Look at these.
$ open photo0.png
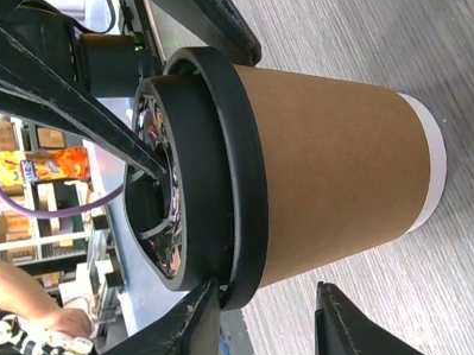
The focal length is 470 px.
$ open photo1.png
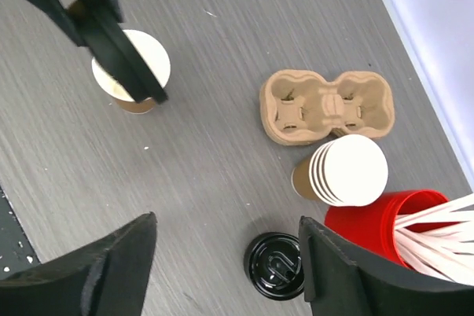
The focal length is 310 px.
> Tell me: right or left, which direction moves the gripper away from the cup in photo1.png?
right
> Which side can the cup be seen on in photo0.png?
right
